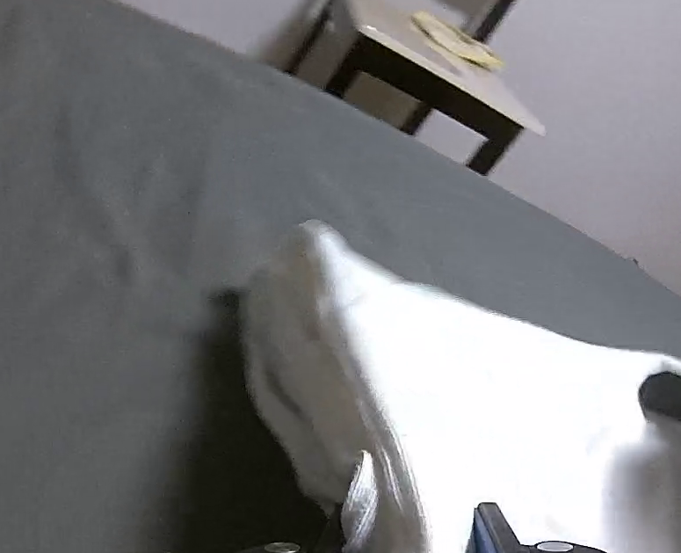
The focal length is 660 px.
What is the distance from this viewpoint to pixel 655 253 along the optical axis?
79.22 inches

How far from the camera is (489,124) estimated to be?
4.050ft

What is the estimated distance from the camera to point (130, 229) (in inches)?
12.09

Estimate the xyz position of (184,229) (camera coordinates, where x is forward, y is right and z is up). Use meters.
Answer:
(0.320, -0.077, 0.024)

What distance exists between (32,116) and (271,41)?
126.8cm

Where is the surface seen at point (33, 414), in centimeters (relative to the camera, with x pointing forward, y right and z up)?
(22.0, -11.4, -4.7)

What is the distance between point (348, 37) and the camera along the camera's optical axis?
116.1cm

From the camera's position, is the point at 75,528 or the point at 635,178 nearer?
the point at 75,528

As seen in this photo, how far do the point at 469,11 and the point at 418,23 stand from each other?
7.78 inches

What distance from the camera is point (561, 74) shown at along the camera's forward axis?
162.0 centimetres

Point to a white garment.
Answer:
[505, 384]

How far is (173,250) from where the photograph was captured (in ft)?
1.01

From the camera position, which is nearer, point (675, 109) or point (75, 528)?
point (75, 528)

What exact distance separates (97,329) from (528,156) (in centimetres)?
166.2

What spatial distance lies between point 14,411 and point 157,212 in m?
0.13

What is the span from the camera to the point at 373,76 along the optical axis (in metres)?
1.20

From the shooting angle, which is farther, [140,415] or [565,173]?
[565,173]

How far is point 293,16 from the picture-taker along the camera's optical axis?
1.48 meters
